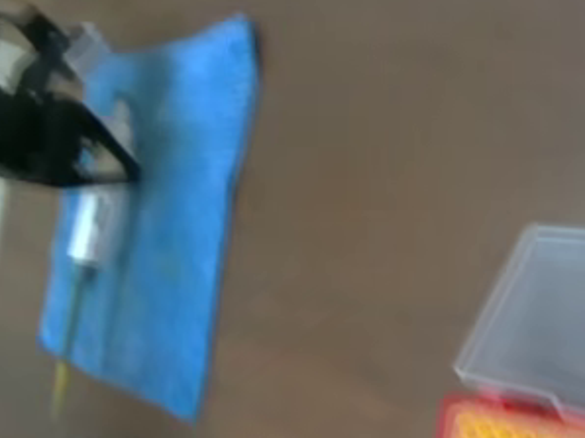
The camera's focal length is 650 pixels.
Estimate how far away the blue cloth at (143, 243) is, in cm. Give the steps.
Physical size ≈ 30.4 cm
Opposite edges: (119, 385), (178, 42)
Size in pixels = √((178 - 119)² + (385 - 42)²) = 348 px
Distance from the camera = focal length × physical size / size in pixels = 650 × 30.4 / 348 = 56.8 cm
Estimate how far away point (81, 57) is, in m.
0.517
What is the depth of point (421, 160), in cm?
36.7
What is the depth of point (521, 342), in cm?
30.9
